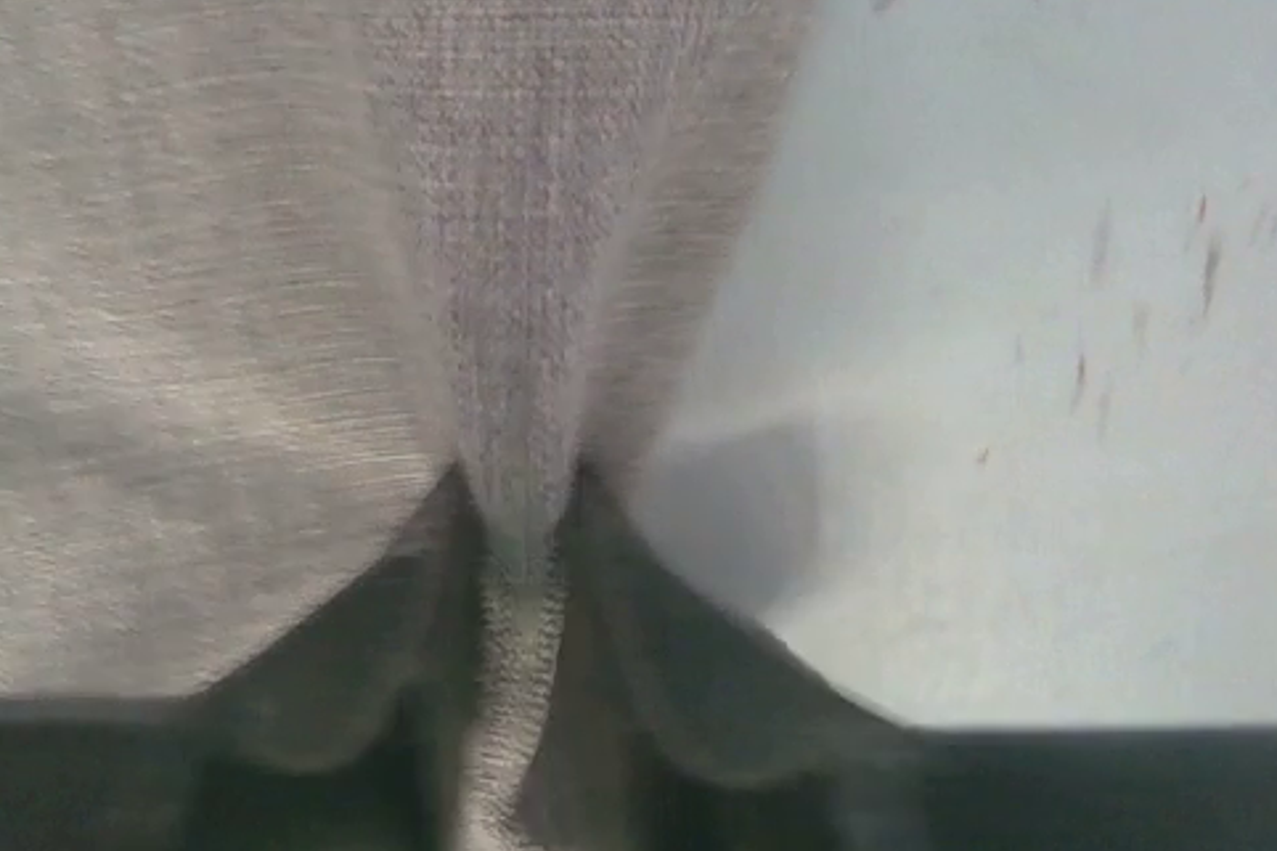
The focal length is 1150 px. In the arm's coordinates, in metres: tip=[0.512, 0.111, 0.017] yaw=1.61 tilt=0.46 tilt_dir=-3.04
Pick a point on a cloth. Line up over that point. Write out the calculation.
Cloth: pixel (88, 117)
Spot straight below the gripper: (519, 486)
Error right in the picture ≈ -0.048 m
Error up in the picture ≈ 0.049 m
Picture right, in the arm's axes = (cos(yaw), sin(yaw)) = (cos(1.61), sin(1.61)) = (-0.039, 0.999)
Picture up, in the arm's axes = (-sin(yaw), cos(yaw)) = (-0.999, -0.039)
Move = error right * picture right + error up * picture up = -0.048 * (-0.039, 0.999) + 0.049 * (-0.999, -0.039) = (-0.047, -0.050) m
Target = tip + move = (0.512, 0.111) + (-0.047, -0.050) = (0.465, 0.061) m
Distance to move = sqrt((-0.047)^2 + (-0.050)^2) = 0.069 m
Lined up before moving (within 0.02 m)? 0.069 >= 0.02, so no
